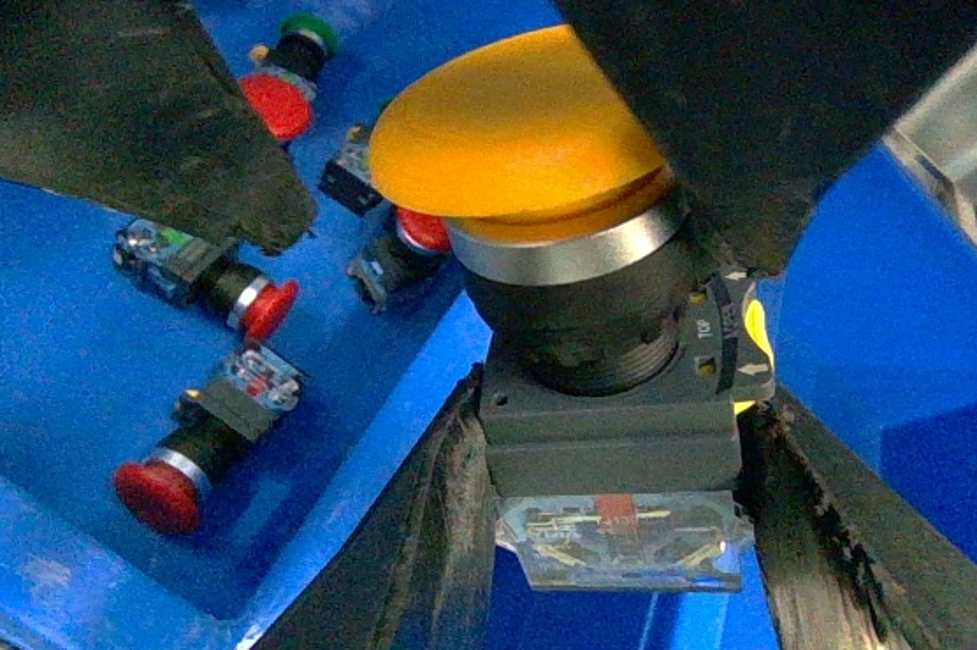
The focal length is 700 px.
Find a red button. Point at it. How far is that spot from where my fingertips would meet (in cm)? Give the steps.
Where the fingertips would meet: at (614, 394), depth: about 10.0 cm
Red button: at (159, 492), depth: about 24.6 cm
Ahead = object depth - fingertip depth = 24.6 - 10.0 = 14.6 cm
Right of the fingertips: about -15.0 cm
Down from the fingertips: about 6.8 cm
Distance = sqrt(ahead^2 + right^2 + down^2) = sqrt(14.6^2 + (-15.0)^2 + 6.8^2) = 22.0 cm
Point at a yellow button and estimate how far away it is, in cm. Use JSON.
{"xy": [517, 130], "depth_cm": 7.0}
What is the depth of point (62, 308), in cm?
28.8
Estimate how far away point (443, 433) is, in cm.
8.0
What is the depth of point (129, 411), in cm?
27.9
